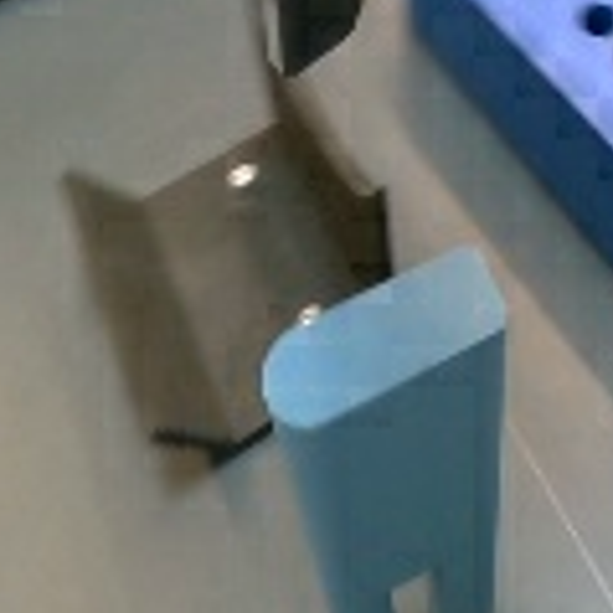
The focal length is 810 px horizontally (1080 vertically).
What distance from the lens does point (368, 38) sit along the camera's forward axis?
44.6 cm

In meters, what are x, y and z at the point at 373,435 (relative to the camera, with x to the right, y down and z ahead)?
(0.015, 0.021, 0.172)

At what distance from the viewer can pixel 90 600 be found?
0.319 m

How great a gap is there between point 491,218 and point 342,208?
82 millimetres

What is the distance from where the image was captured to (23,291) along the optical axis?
399 mm

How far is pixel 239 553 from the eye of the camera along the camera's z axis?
0.318 metres

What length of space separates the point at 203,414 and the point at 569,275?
166mm

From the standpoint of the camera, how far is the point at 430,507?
201 millimetres

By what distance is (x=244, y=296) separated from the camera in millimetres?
367

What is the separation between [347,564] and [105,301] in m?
0.170

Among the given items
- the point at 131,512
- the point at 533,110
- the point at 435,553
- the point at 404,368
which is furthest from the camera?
the point at 533,110

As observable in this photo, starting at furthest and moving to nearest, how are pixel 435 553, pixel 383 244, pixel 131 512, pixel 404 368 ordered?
pixel 131 512, pixel 383 244, pixel 435 553, pixel 404 368

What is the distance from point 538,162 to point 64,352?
22.7 cm

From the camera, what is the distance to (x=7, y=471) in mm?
353

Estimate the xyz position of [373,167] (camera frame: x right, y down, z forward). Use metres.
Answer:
(0.034, -0.051, 0.401)

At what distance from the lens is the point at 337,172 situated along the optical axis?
32.6 cm

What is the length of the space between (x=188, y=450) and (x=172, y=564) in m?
0.038

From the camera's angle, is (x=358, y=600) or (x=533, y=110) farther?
(x=533, y=110)

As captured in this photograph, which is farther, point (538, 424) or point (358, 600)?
point (538, 424)

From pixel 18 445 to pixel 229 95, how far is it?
173 millimetres

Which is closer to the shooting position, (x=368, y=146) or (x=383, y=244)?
(x=383, y=244)

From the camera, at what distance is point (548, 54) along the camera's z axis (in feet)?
1.141

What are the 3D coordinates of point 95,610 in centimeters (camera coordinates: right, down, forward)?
(-8.0, 8.7, 31.7)
